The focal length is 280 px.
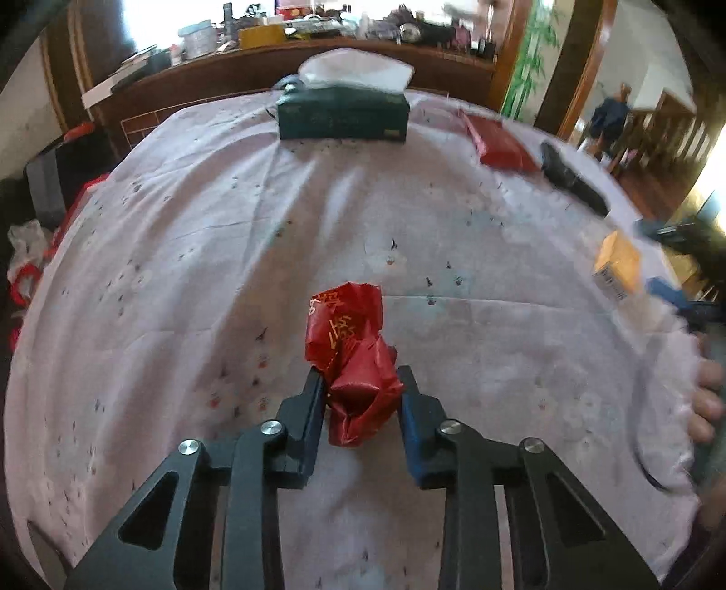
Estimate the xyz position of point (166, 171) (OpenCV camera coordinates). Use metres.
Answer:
(-0.227, -0.152, 0.242)

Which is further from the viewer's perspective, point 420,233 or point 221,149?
point 221,149

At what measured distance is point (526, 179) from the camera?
0.275 meters

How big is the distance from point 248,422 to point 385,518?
89 millimetres

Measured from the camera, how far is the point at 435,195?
235 millimetres

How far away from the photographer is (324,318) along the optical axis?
0.117m

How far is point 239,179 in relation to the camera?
0.233 meters

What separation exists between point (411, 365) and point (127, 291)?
21.6 centimetres

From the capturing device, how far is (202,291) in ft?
0.553

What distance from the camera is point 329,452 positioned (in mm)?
128

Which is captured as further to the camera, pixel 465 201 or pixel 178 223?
pixel 465 201

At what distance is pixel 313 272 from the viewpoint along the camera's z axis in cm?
18.3

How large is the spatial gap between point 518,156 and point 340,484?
0.381 metres

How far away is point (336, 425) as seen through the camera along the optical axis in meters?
0.099

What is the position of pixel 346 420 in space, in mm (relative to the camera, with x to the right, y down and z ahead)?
(-6, 44, 98)

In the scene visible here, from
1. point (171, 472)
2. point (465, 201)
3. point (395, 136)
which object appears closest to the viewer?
point (171, 472)

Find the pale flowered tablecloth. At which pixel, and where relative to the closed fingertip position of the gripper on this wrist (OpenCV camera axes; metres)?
(182, 227), offset (-0.153, -0.098, 0.067)

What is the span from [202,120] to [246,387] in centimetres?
41.9
